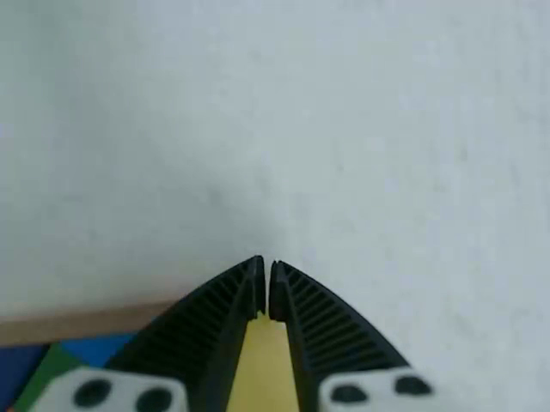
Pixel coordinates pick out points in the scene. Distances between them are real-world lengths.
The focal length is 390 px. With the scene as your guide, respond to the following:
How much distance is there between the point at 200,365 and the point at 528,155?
11.5cm

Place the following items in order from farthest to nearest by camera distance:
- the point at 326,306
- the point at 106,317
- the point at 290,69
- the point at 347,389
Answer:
the point at 106,317
the point at 290,69
the point at 326,306
the point at 347,389

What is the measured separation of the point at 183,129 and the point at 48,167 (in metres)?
0.050

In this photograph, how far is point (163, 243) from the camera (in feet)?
0.455

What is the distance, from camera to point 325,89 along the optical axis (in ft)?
0.408

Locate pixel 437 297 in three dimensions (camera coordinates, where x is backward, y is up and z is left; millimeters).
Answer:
(-136, -32, -54)

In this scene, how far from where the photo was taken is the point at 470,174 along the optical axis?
0.415 ft

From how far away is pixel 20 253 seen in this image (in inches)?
5.69

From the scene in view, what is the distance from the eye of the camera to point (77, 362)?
0.147 m

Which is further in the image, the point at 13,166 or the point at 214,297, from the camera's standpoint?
the point at 13,166

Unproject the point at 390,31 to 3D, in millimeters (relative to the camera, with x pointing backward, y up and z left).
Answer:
(-118, 53, -32)

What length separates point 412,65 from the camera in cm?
12.0

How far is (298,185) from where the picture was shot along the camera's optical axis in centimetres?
13.1

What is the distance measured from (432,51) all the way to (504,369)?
0.113m

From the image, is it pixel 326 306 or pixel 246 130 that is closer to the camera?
pixel 326 306

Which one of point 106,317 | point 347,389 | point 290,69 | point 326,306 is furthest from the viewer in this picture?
point 106,317

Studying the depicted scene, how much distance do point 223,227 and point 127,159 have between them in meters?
0.039

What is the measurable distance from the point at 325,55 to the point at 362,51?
0.011m

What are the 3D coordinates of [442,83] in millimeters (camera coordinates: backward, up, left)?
(-121, 38, -49)

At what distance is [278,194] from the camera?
13.2cm

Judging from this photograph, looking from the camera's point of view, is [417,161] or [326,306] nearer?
[326,306]

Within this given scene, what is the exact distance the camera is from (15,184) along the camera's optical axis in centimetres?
13.7

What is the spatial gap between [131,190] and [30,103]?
44mm
